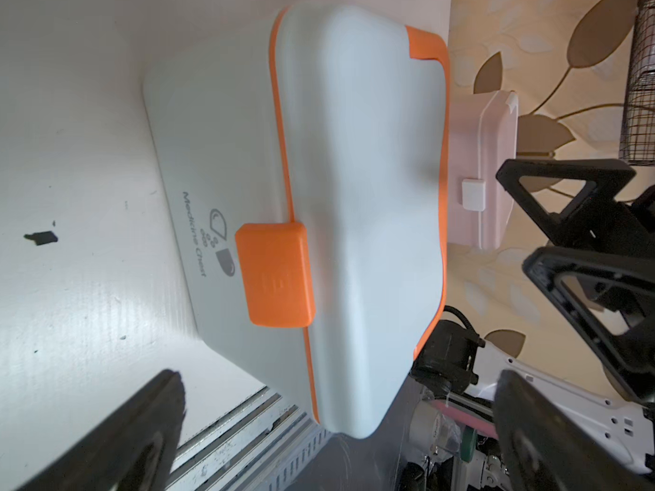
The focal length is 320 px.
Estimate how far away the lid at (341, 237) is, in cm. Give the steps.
Real size ≈ 18.9 cm
Edge pixels: (332, 429), (353, 7)
Apparent size = √((353 − 332)² + (429 − 7)²) = 423 px
Distance = focal length × real size ÷ apparent size = 320 × 18.9 ÷ 423 = 14.3 cm
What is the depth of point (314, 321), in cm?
15.3
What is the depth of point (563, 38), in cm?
61.1
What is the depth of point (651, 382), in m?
0.146
